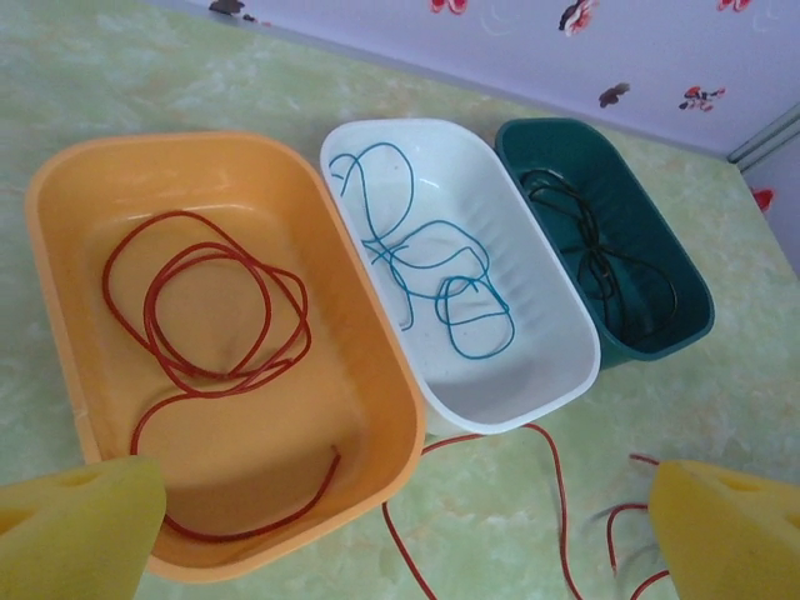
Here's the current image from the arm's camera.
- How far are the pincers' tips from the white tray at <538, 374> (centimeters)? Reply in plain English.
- The straight-line distance between the gripper tips and the white tray at <538, 374> is 31.3 centimeters.
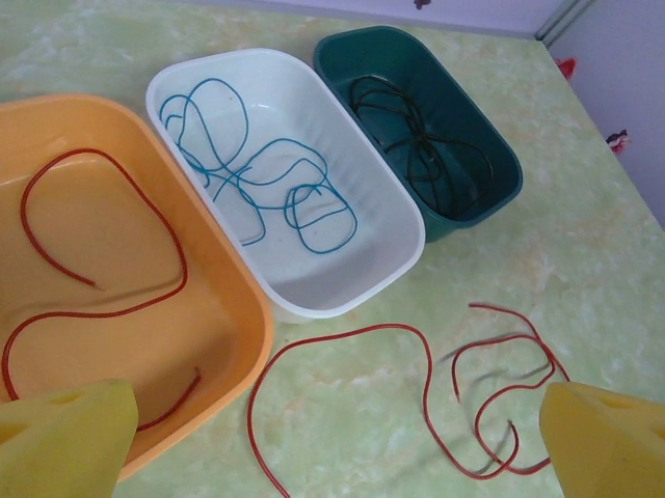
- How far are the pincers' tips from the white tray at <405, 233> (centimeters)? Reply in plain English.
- The straight-line distance between the gripper tips and the white tray at <405, 233> is 27.9 centimeters.
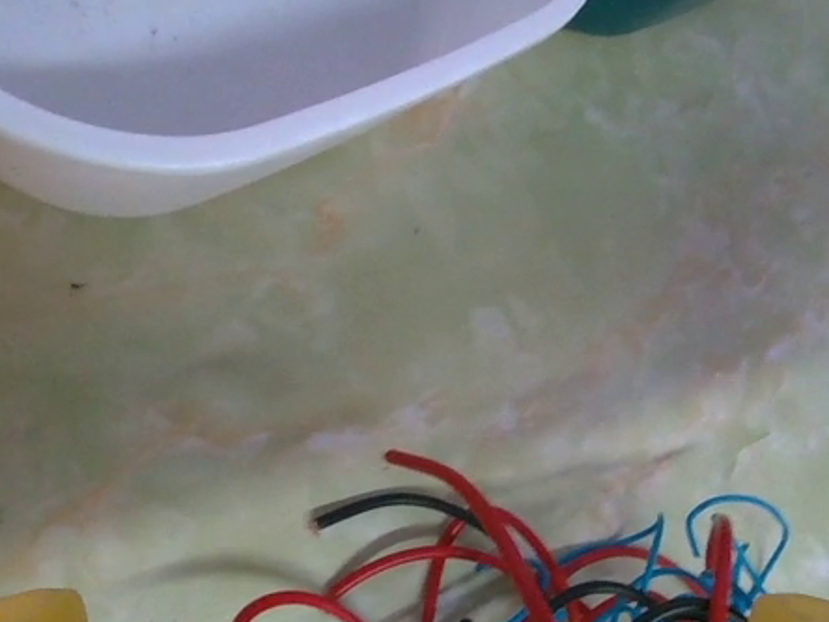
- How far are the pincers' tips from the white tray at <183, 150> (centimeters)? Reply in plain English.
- The straight-line distance between the gripper tips and the white tray at <183, 150> is 7.5 centimeters.
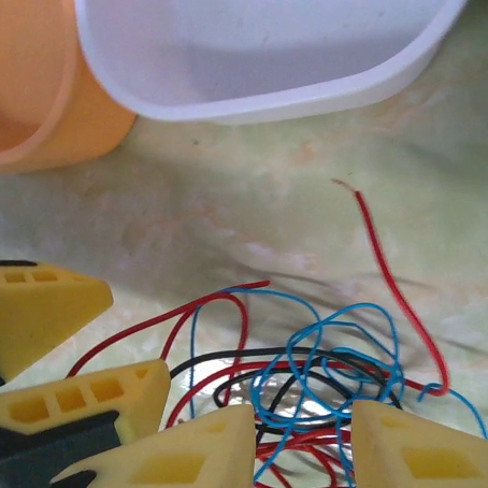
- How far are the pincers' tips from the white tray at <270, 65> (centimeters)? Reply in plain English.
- The straight-line distance between the gripper tips and the white tray at <270, 65> is 18.9 centimeters.
